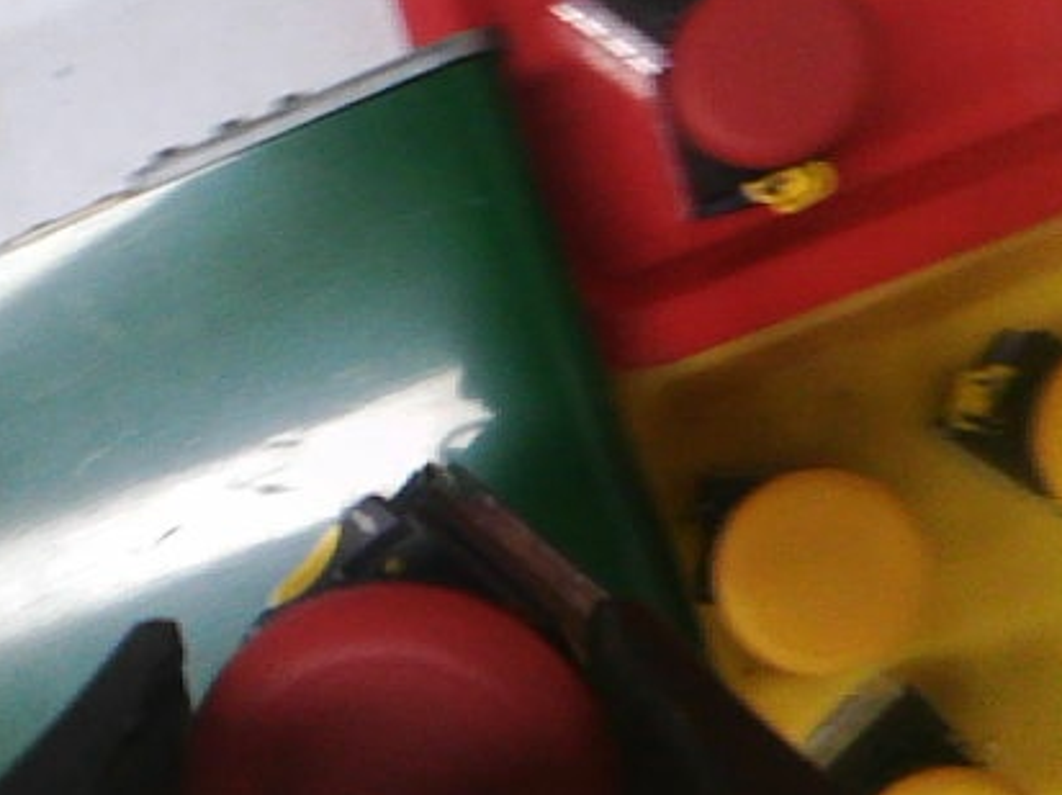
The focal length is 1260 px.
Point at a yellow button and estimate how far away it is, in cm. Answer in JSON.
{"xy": [824, 562], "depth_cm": 23.6}
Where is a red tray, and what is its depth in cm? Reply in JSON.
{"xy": [1040, 11], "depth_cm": 30.5}
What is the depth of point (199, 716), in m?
0.10
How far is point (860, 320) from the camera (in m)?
0.31
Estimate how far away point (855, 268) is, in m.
0.28
